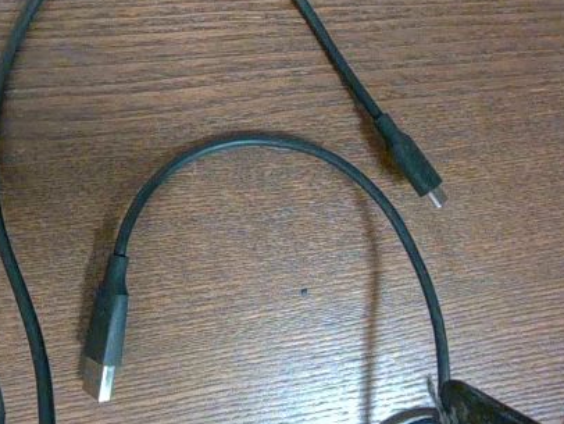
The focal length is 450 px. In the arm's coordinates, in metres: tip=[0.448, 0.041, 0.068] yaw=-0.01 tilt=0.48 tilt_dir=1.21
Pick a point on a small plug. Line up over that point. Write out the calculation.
Small plug: at (104, 344)
Spot straight below the gripper: (186, 329)
Offset right in the image ~ -0.029 m
Offset up in the image ~ -0.002 m
Image right, in the arm's axes = (cos(yaw), sin(yaw)) = (cos(-0.01), sin(-0.01)) = (1.000, -0.010)
Image up, in the arm's axes = (-sin(yaw), cos(yaw)) = (0.010, 1.000)
Move = offset right * image right + offset up * image up = -0.029 * (1.000, -0.010) + (-0.002) * (0.010, 1.000) = (-0.029, -0.002) m
Target = tip + move = (0.448, 0.041) + (-0.029, -0.002) = (0.419, 0.039) m
Distance to move = sqrt((-0.029)**2 + (-0.002)**2) = 0.029 m
Already lined up (within 0.02 m)? 0.029 >= 0.02, so no
